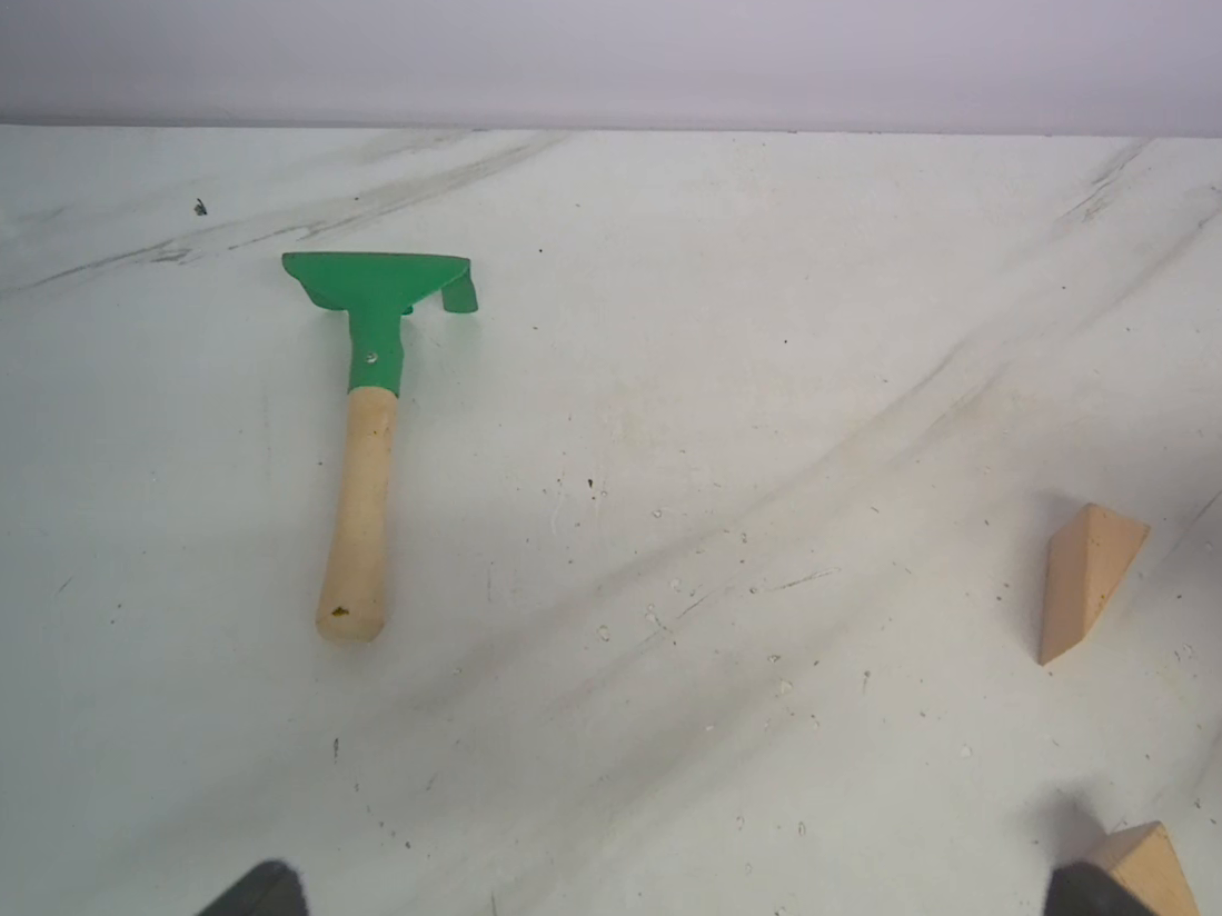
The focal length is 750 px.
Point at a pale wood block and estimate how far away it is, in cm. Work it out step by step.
Location: (1096, 544)
Edges: (1041, 637), (1114, 512)
Size in pixels = sqrt((1114 - 1041)**2 + (637 - 512)**2) = 145 px
Physical size ~ 5.4 cm
Depth = focal length * physical size / size in pixels = 750 * 5.4 / 145 = 27.9 cm
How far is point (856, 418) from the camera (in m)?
0.35
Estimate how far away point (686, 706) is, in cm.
27.1
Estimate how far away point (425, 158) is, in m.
0.40
